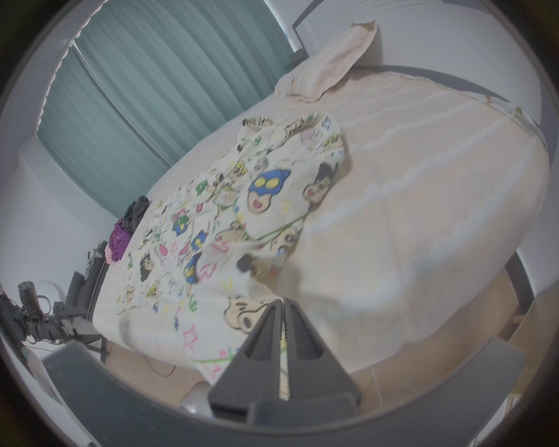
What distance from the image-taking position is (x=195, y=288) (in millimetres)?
142

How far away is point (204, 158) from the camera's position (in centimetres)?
56.1

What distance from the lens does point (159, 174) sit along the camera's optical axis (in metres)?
1.505

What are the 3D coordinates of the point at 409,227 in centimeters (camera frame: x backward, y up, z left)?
(-10.1, -0.3, -10.8)

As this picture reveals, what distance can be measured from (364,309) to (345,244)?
5.4cm

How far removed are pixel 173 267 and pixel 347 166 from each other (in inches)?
11.53

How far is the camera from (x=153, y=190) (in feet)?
3.354

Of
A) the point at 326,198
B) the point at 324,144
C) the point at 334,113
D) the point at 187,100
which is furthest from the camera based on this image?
the point at 187,100

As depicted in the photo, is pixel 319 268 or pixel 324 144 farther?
pixel 324 144

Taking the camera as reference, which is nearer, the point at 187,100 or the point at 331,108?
the point at 331,108

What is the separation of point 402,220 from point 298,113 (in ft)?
1.277

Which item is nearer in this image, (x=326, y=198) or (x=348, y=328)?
(x=348, y=328)

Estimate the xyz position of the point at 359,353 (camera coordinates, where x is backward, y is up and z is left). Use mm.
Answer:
(-80, -94, -59)

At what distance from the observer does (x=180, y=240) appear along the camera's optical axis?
0.800 ft

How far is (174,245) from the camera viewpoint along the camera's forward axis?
246mm

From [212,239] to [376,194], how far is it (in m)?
0.183

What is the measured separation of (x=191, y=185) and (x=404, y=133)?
503mm

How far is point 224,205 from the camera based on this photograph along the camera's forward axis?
0.725 feet

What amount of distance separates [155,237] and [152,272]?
14.0cm

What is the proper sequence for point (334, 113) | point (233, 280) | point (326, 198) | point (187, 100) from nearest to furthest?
point (233, 280) → point (326, 198) → point (334, 113) → point (187, 100)

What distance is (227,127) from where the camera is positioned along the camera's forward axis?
2.801ft

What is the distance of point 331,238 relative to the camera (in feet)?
0.424

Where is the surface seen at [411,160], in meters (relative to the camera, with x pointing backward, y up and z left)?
(-0.130, 0.073, -0.152)
